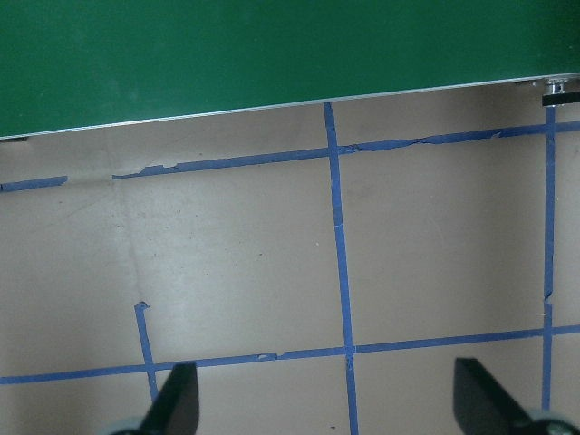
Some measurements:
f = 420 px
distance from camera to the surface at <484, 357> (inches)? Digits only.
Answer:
20.0
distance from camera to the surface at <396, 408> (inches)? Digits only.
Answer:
20.6
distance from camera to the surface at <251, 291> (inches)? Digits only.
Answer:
19.5
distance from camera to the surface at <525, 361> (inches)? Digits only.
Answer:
20.0
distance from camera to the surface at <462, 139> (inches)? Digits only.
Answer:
18.1
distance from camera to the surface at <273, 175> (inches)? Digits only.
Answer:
18.5
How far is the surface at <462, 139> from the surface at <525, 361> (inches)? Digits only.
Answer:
11.1
